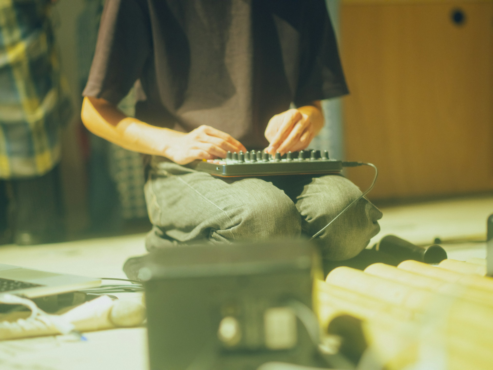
Q: Which is closest to the camera between the synthesizer and pixel x=148, y=70? Tell me briefly.
A: The synthesizer, by the look of it.
Q: Next: pixel x=208, y=61 or pixel x=24, y=297, which is closer to the camera? Tell me briefly.
A: The closer one is pixel x=24, y=297.
Q: How far from the black cylindrical object near x=410, y=250 is the gray pants near x=255, y=209 (metres)? Tell me briefly.
A: That's roughly 0.39 m.
